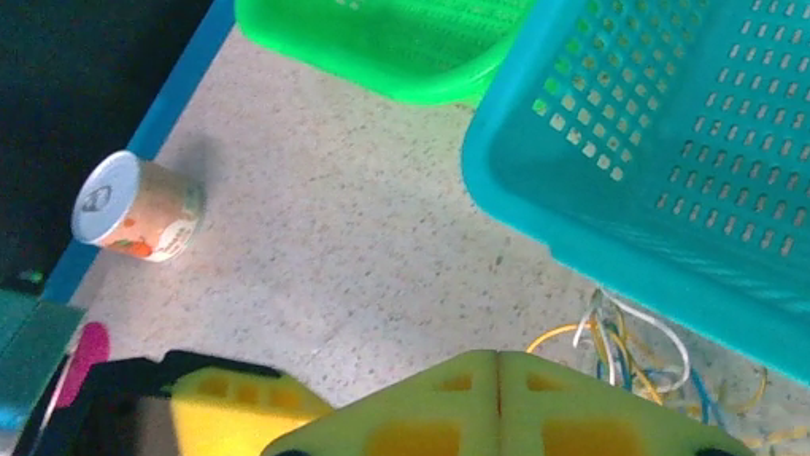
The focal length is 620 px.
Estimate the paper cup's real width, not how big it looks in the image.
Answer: About 9.1cm.
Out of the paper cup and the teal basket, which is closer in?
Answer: The teal basket.
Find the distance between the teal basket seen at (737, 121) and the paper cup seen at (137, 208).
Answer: About 41.7cm.
